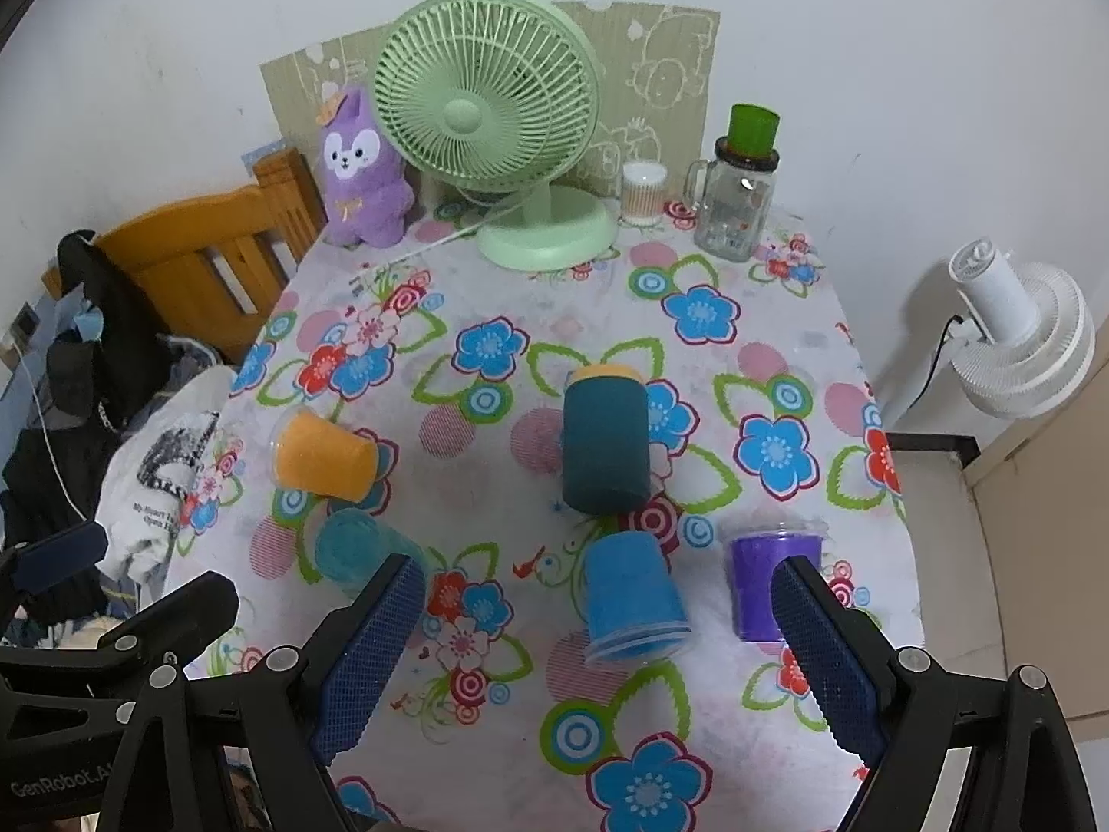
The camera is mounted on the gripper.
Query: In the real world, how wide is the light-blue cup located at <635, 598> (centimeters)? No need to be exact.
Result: 6 centimeters
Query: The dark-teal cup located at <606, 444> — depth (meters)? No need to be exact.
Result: 0.34 meters
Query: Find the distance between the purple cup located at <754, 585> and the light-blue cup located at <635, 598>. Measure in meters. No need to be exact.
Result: 0.08 meters
